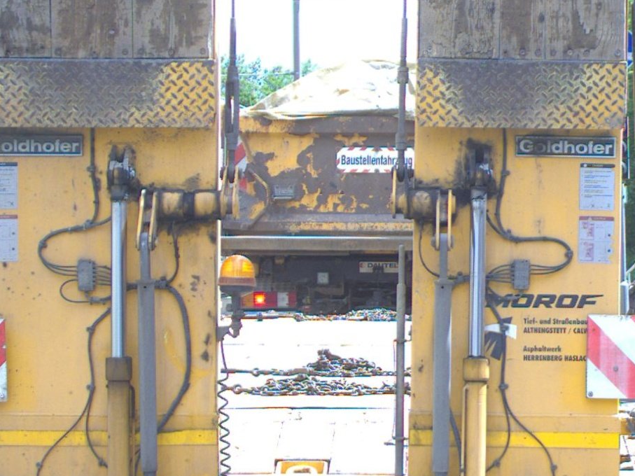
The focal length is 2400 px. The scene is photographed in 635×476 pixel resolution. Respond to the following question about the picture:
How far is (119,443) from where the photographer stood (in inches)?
327

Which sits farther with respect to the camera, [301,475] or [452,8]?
[301,475]

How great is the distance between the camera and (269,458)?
28.9 ft

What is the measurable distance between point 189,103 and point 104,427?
1149mm

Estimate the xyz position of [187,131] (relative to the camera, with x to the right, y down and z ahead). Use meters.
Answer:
(-0.44, -0.36, 8.18)

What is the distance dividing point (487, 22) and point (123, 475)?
197cm

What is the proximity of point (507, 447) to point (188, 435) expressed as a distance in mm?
1100

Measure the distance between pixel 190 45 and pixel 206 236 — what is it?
64 centimetres

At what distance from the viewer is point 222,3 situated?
8093 mm

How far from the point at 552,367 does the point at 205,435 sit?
1.27 m

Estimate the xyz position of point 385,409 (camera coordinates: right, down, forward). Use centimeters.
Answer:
(29, 73, 1023)

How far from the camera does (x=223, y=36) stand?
26.7 ft

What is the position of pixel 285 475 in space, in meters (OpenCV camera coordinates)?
(-0.12, 0.85, 8.60)

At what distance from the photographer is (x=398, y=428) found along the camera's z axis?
935cm

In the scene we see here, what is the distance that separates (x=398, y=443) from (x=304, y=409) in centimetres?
128

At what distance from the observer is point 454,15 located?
8.12 meters

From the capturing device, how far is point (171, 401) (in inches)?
321

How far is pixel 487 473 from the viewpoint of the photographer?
8146 millimetres

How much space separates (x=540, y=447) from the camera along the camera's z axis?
8237 millimetres
